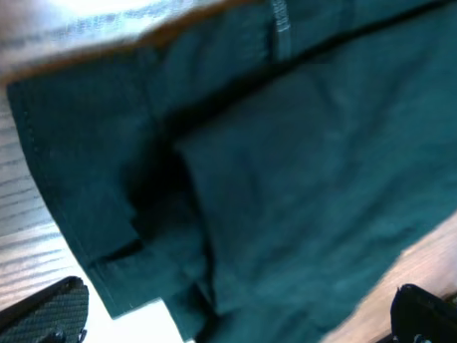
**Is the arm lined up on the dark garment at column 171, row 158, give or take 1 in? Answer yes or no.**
No.

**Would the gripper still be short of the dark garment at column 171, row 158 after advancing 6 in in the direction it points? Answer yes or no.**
No.

